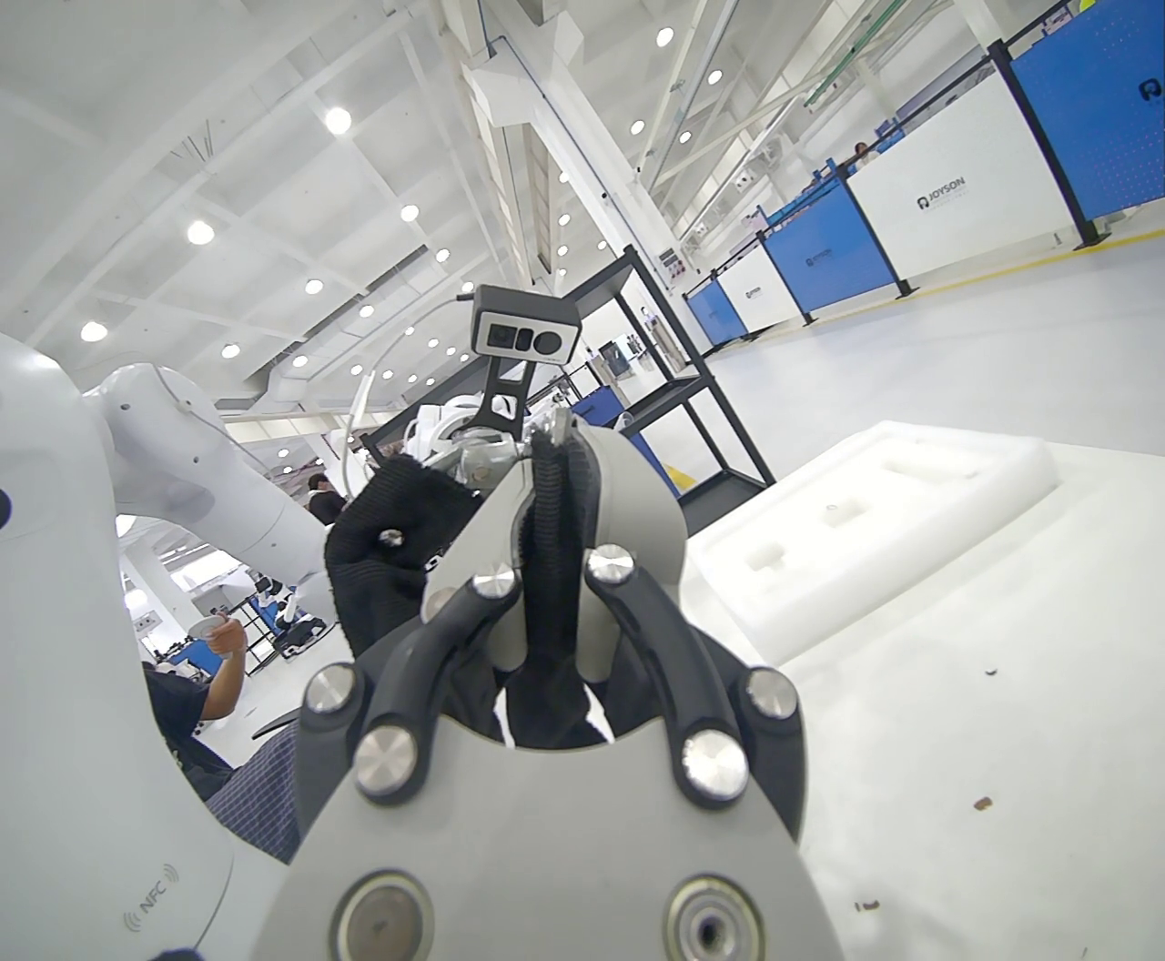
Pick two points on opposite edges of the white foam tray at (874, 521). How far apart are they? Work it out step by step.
Real size: about 29.9 cm
Opposite edges: (729, 610), (998, 435)
Apparent size = sqrt((998 - 729)^2 + (610 - 435)^2) = 321 px
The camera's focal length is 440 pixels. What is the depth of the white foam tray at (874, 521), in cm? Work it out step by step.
Distance = focal length * real size / apparent size = 440 * 29.9 / 321 = 41.0 cm
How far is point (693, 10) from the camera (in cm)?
331.0
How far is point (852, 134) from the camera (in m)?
4.021
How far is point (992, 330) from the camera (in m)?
1.948
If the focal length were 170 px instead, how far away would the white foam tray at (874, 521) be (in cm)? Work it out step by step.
Distance = focal length * real size / apparent size = 170 * 29.9 / 321 = 15.8 cm
